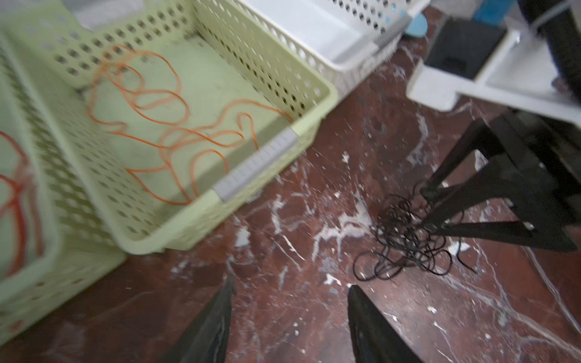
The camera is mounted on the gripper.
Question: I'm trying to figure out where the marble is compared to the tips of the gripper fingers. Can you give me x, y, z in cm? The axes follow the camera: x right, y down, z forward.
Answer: (22.0, 7.8, 11.4)

